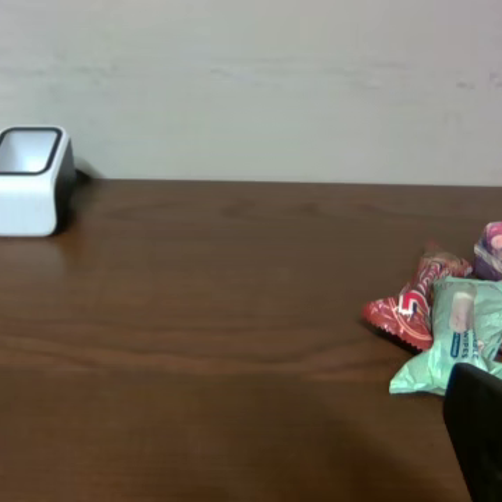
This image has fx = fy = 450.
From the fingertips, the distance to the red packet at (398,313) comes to 10.5 inches.
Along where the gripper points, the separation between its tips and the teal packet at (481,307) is 8.0 inches.
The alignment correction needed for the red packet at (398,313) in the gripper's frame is 5.3 inches to the right and 4.1 inches down.
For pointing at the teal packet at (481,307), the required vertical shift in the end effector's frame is down.
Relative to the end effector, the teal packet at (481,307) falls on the right.
